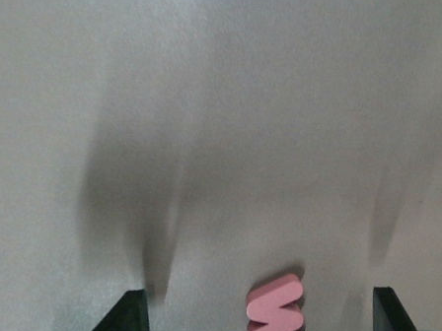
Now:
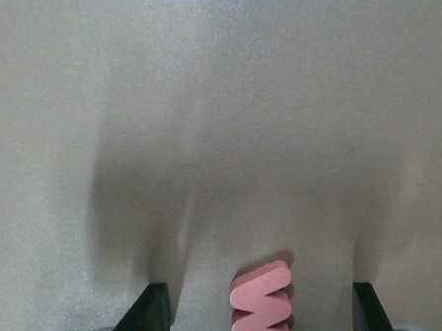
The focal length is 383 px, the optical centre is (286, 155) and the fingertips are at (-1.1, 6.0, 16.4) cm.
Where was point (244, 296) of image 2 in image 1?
[259, 308]
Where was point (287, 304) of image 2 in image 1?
[299, 315]
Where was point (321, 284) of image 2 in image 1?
[330, 294]
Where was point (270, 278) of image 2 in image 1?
[284, 291]
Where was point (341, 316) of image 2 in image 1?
[349, 324]
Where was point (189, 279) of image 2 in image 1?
[204, 289]
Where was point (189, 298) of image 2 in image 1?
[206, 309]
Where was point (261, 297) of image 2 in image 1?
[276, 309]
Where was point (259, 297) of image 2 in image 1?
[274, 309]
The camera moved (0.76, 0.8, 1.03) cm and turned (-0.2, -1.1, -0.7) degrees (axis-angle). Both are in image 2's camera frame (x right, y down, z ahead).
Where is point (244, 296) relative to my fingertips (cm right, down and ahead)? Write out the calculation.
Same point in image 1: (259, 308)
Lens distortion: small
With the camera's turn undone = (259, 308) rotated by (0.2, 1.1, 0.7) degrees = (265, 306)
Parallax in x = 265 - 244 = 21 px
Pixels from centre = 265 - 286 = -21 px
Depth = (focal length × move right - pixels from centre × move ahead) / parallax = (383 × 0.76 - (-21) × 1.03) / 21 = (291.08 - (-21.63)) / 21 = 312.71 / 21 = 14.9 cm
Right of the camera = (x - centre x) × depth / focal length = (244 - 286) × 14.9 / 383 = -1.6 cm
Down from the camera = (y - centre y) × depth / focal length = (296 - 155) × 14.9 / 383 = 5.5 cm
Offset = (right, down, depth) - fingertips = (-1.6, 5.5, 14.9) - (-1.1, 6.0, 16.4) = (-0.5, -0.5, -1.5) cm
Between the fingers? yes
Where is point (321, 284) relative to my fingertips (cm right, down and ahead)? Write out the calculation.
Same point in image 1: (330, 294)
Lens distortion: small
With the camera's turn undone = (330, 294) rotated by (0.2, 1.1, 0.7) degrees = (336, 293)
Parallax in x = 336 - 321 = 15 px
Pixels from centre = 336 - 286 = 50 px
Depth = (focal length × move right - pixels from centre × move ahead) / parallax = (383 × 0.76 - 50 × 1.03) / 15 = (291.08 - 51.5) / 15 = 239.58 / 15 = 16.0 cm
Right of the camera = (x - centre x) × depth / focal length = (321 - 286) × 16.0 / 383 = 1.5 cm
Down from the camera = (y - centre y) × depth / focal length = (284 - 155) × 16.0 / 383 = 5.4 cm
Offset = (right, down, depth) - fingertips = (1.5, 5.4, 16.0) - (-1.1, 6.0, 16.4) = (2.6, -0.6, -0.4) cm
Between the fingers? maybe
